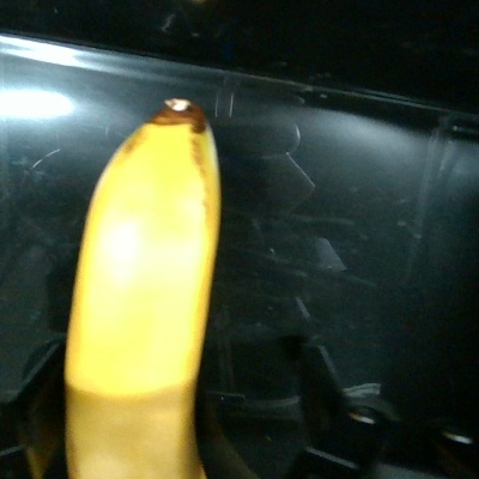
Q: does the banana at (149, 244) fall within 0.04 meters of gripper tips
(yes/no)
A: no
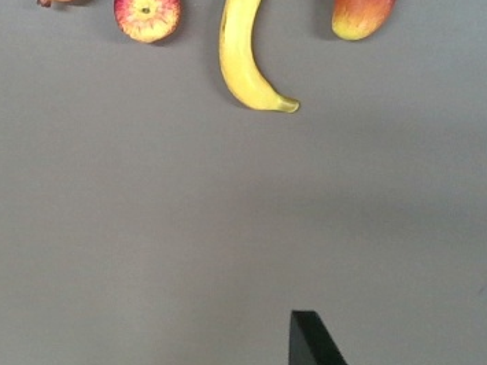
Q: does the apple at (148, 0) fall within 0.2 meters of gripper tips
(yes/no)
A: no
